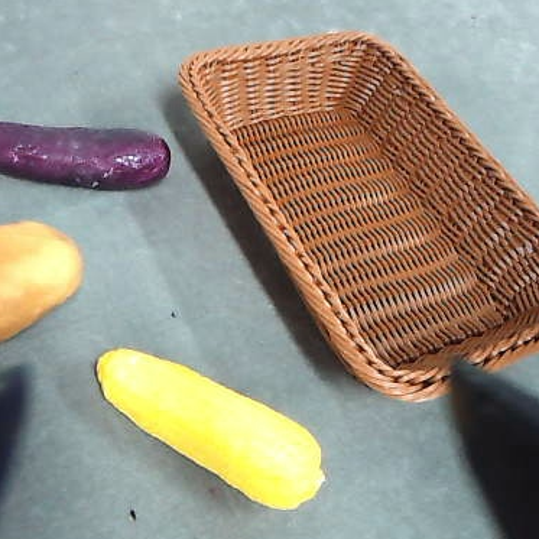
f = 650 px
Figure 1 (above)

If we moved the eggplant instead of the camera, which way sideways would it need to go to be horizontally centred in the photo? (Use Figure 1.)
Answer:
Right.
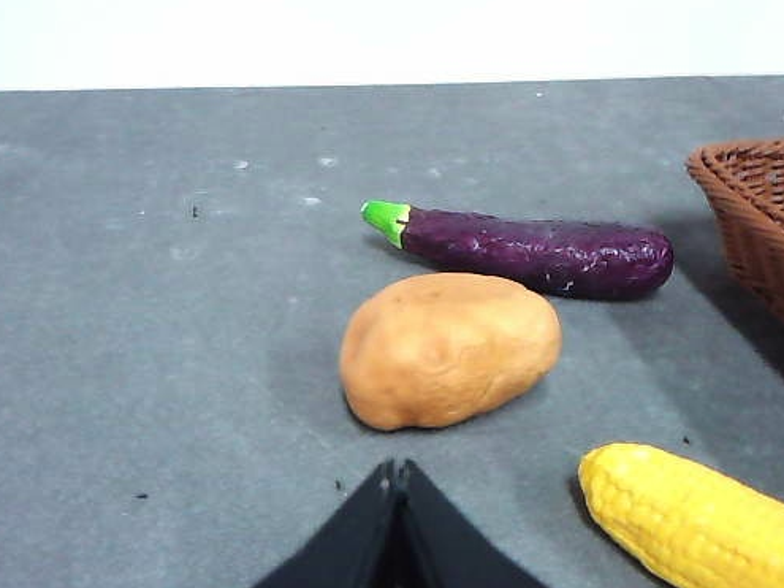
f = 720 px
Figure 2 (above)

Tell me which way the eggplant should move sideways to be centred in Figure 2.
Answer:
Left.
